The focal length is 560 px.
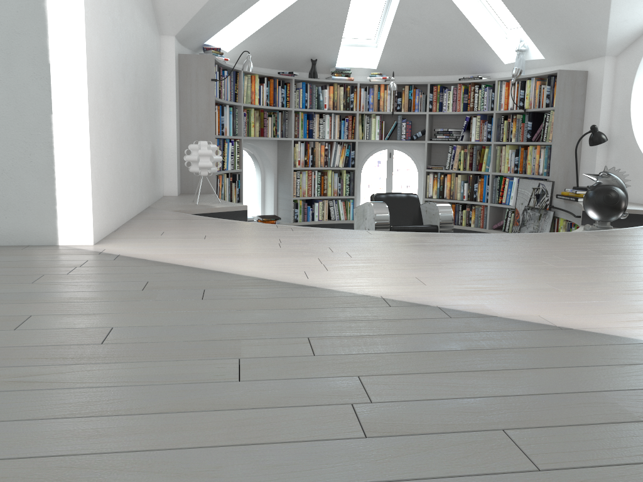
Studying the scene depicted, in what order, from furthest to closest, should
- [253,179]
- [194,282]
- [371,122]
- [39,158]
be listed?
1. [253,179]
2. [371,122]
3. [39,158]
4. [194,282]

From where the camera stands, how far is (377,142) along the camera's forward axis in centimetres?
792

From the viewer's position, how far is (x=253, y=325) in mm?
1586

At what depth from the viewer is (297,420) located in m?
1.05

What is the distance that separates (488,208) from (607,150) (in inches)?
62.3

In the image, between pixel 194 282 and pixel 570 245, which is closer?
pixel 194 282

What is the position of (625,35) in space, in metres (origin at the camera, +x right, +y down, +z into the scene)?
(2.95, -1.84, 5.41)

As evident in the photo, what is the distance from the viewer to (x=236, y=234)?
3158 millimetres

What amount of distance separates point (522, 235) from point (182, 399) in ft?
8.80

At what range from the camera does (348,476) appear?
87cm

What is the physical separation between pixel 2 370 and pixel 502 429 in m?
1.07

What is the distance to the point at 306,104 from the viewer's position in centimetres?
730

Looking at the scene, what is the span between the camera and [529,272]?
91.7 inches

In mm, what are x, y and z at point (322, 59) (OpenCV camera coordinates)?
(12, -2180, 7380)

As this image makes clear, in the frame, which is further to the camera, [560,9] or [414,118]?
[414,118]

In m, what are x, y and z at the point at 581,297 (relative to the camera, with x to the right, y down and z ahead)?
(0.92, 0.26, 1.96)

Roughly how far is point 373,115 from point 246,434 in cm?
689

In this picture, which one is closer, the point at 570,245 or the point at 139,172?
the point at 570,245

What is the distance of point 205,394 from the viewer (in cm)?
115

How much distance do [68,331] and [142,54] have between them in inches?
124

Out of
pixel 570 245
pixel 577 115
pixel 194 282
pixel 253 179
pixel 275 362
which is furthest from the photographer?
pixel 253 179

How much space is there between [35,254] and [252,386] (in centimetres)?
175

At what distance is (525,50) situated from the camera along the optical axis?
6610mm
